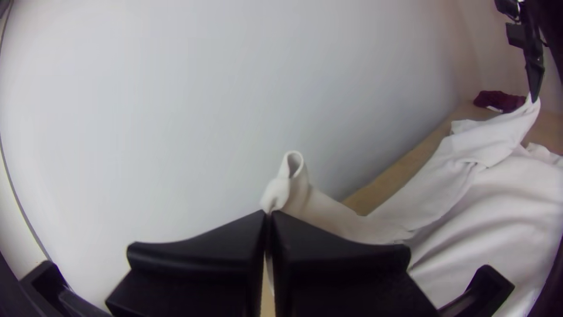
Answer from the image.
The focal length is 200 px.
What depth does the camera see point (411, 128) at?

Point (411, 128) has a depth from the camera of 0.514 m.

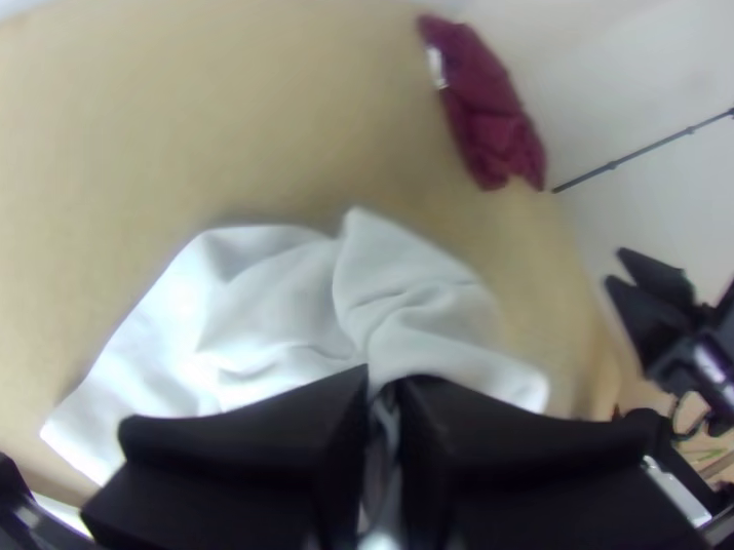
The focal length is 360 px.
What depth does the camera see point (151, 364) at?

Point (151, 364) has a depth from the camera of 0.162 m.

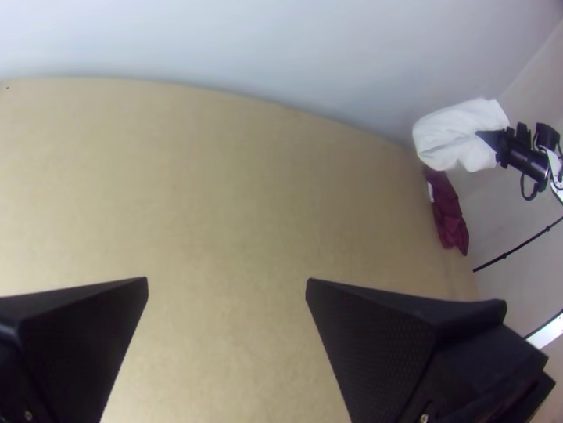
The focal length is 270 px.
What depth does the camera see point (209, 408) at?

Point (209, 408) has a depth from the camera of 0.224 m.

